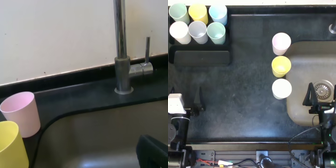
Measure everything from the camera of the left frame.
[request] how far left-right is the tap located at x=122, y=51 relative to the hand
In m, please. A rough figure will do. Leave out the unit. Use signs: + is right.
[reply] 0.14
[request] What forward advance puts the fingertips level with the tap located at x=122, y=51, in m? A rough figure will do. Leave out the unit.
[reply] 0.29
